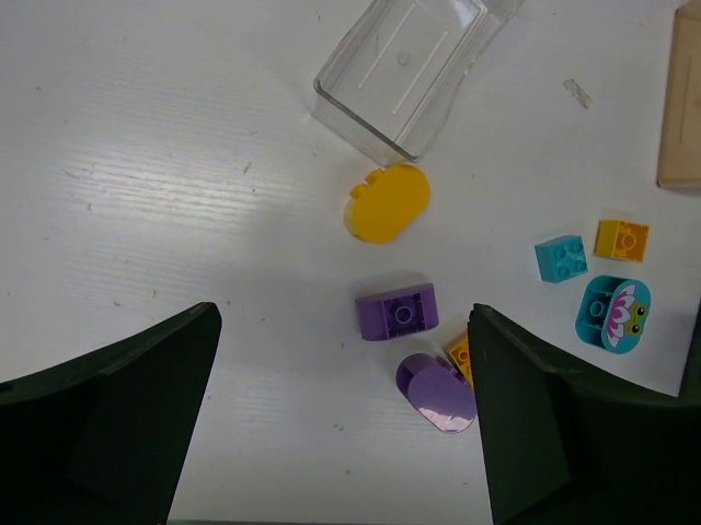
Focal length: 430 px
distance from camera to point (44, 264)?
28.9 centimeters
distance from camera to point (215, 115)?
30.1 centimeters
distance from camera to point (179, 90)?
29.5 centimeters
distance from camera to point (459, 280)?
35.1 centimeters
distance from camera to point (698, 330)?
40.4 centimeters
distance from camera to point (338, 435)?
34.4 centimeters
